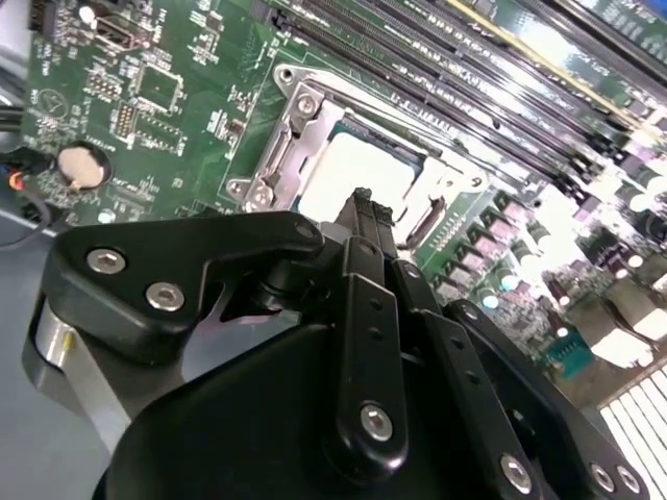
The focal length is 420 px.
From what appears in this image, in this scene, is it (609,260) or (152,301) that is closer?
(152,301)

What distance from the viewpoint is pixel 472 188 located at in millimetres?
186

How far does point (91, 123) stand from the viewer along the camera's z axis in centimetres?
18.0

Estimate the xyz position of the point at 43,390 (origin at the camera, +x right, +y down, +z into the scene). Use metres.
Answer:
(-0.056, 0.028, 0.080)

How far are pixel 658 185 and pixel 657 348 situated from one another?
0.258ft

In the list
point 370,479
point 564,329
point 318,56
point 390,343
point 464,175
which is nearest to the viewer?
point 370,479

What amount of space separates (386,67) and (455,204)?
7.0cm

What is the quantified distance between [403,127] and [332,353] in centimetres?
12.0

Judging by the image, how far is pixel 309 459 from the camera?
60 millimetres

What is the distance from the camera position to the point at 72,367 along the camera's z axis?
72 millimetres

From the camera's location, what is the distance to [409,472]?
2.57 inches

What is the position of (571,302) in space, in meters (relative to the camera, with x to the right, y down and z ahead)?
(0.128, 0.029, 0.218)

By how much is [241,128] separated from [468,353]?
13.4 cm

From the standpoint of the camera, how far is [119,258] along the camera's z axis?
2.90 inches

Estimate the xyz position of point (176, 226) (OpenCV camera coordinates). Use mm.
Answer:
(-33, -5, 89)

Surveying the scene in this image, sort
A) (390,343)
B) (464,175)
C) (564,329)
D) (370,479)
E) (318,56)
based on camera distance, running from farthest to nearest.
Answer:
(564,329)
(464,175)
(318,56)
(390,343)
(370,479)

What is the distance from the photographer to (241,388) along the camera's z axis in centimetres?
6.6

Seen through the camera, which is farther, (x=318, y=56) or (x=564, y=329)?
(x=564, y=329)

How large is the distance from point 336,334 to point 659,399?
7.43 inches

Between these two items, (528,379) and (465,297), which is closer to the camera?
(528,379)

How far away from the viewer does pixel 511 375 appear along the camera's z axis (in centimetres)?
10.0

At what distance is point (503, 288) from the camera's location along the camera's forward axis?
0.704ft

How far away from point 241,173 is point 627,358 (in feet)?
0.671
